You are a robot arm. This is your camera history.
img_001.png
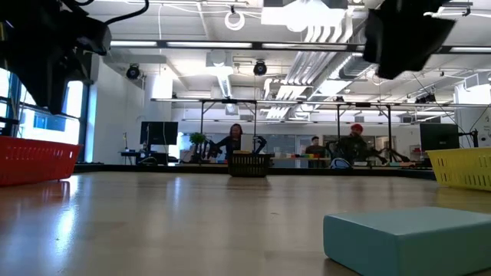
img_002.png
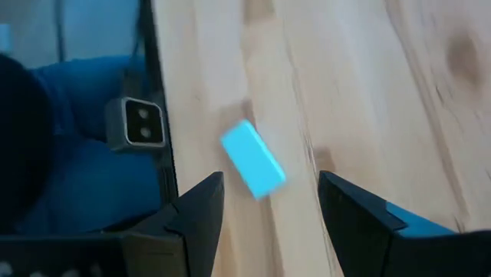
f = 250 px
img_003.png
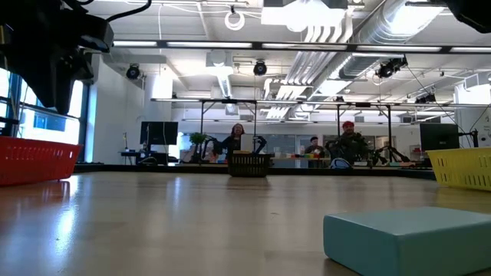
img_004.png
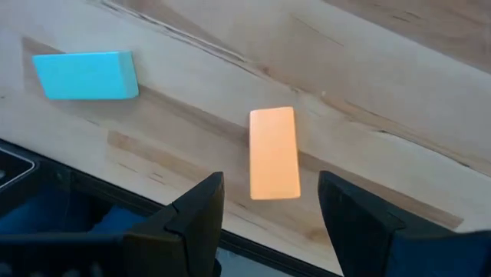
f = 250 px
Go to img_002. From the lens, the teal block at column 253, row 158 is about 20.4 centimetres away.
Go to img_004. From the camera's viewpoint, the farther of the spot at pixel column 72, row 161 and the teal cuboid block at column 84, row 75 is the spot at pixel column 72, row 161.
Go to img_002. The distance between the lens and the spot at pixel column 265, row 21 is 22.6 centimetres.
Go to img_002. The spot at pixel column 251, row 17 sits 23.2 centimetres from the camera.
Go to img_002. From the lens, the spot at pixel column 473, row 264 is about 3.9 centimetres away.
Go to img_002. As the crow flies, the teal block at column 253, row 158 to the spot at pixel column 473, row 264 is 16.8 centimetres.
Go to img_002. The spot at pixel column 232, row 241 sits 22.0 centimetres from the camera.
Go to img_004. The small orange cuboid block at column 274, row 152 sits 14.7 centimetres from the camera.
